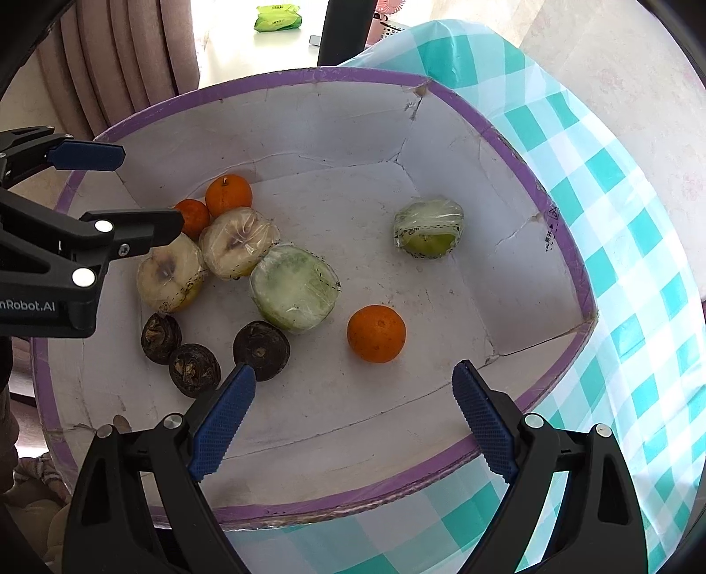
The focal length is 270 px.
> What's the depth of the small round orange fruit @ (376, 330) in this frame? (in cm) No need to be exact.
Around 18 centimeters.
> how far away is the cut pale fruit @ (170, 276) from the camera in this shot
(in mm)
Roughly 169 millimeters from the viewpoint.
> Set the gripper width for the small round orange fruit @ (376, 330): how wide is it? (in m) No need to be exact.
Around 0.04 meters, I'd say.
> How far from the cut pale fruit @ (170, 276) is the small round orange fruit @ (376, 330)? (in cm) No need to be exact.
16 centimeters
